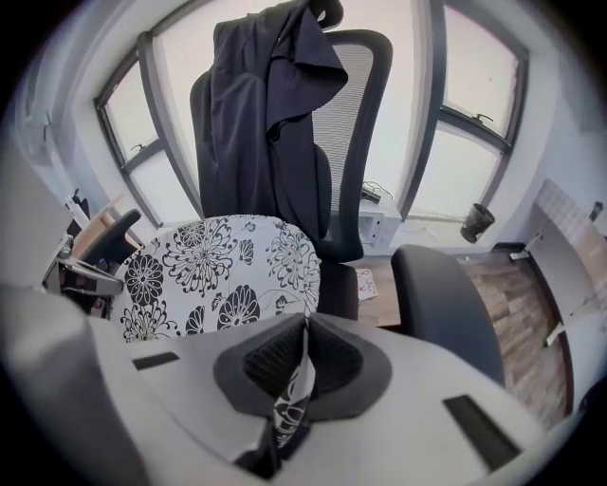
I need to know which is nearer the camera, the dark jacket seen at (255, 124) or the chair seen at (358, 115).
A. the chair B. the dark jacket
A
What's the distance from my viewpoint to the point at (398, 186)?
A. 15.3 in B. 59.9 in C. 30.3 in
C
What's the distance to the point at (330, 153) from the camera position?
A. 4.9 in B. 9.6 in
B
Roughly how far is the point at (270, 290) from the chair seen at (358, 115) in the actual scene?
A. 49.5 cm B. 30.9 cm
B
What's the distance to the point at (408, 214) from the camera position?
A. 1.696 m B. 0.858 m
B
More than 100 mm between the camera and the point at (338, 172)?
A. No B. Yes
B
